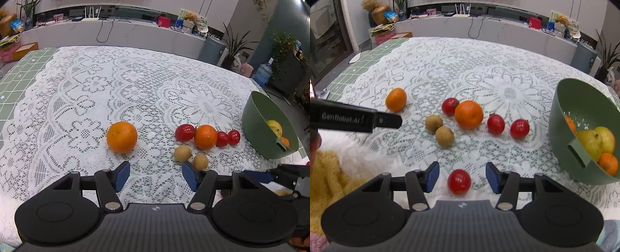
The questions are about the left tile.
From the viewpoint of this photo, the orange near (122, 137) is 0.19 metres away.
A gripper closing on the orange near (122, 137) needs an opening of about 0.04 metres.
